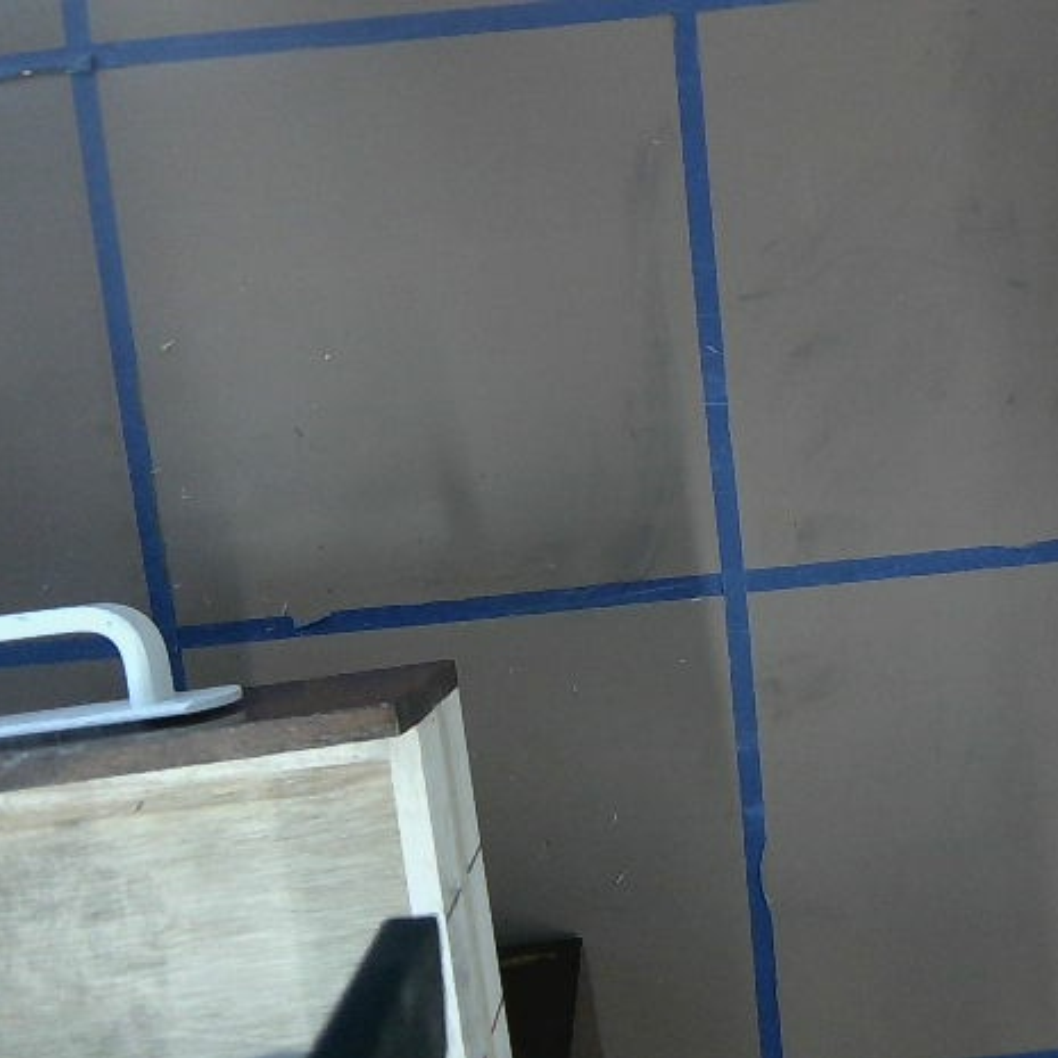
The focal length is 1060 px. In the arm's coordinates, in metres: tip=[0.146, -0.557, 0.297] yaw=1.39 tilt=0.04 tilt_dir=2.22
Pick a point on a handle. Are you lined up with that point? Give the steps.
Handle: at (119, 624)
Spot straight below the gripper: (691, 634)
Error right in the picture: about -0.166 m
Error up in the picture: about 0.031 m
Picture right, in the arm's axes = (cos(yaw), sin(yaw)) = (cos(1.39), sin(1.39)) = (0.180, 0.984)
Picture up, in the arm's axes = (-sin(yaw), cos(yaw)) = (-0.984, 0.180)
Move = error right * picture right + error up * picture up = -0.166 * (0.180, 0.984) + 0.031 * (-0.984, 0.180) = (-0.060, -0.158) m
New position = tip + move = (0.146, -0.557) + (-0.060, -0.158) = (0.086, -0.715) m
Distance to move = sqrt((-0.060)^2 + (-0.158)^2) = 0.169 m
Lined up (within 0.02 m)? 0.169 >= 0.02, so no
